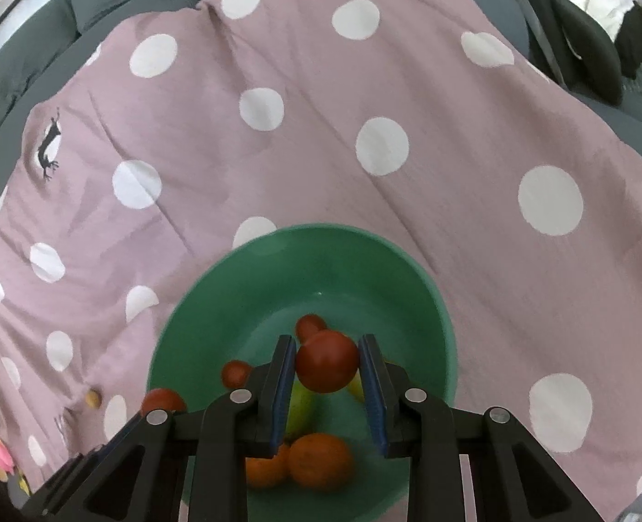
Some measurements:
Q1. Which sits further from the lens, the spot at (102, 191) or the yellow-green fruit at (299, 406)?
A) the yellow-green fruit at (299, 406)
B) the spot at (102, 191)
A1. B) the spot at (102, 191)

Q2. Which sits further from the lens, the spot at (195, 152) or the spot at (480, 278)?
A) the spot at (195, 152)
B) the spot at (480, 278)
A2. A) the spot at (195, 152)

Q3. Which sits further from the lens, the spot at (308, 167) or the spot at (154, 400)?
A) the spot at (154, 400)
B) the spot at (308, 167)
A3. B) the spot at (308, 167)

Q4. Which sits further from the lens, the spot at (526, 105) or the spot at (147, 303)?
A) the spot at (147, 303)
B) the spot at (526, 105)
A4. A) the spot at (147, 303)

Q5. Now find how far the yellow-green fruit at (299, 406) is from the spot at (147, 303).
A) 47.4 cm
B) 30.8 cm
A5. B) 30.8 cm

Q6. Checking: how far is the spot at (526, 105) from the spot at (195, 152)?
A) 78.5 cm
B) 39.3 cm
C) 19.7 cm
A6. B) 39.3 cm

